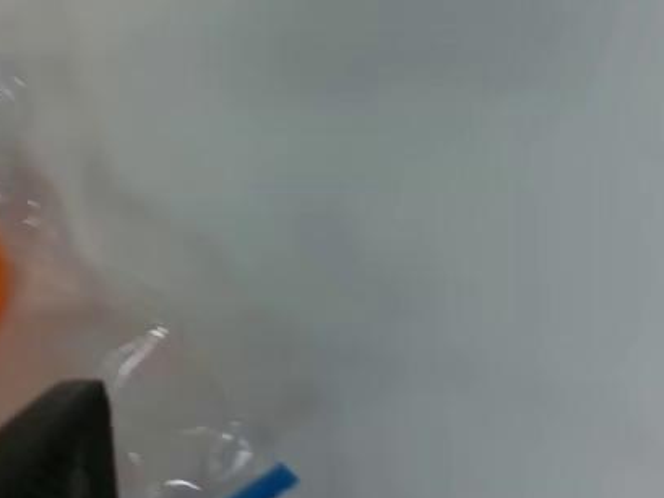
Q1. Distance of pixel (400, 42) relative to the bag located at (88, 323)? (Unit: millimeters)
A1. 159 millimeters

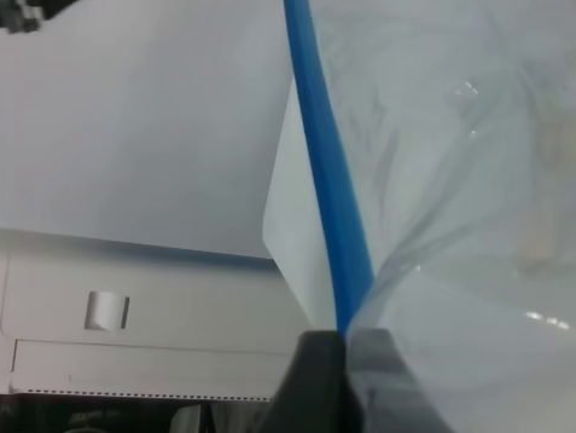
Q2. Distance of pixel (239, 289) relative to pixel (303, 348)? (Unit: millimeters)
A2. 1361 millimeters

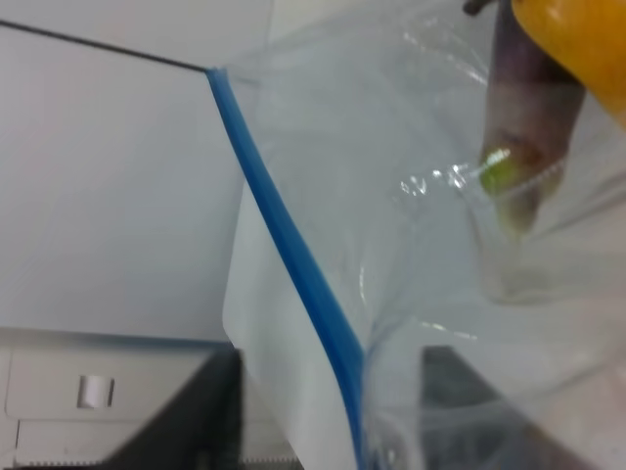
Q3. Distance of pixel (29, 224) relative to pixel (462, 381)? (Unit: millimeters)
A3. 780 millimeters

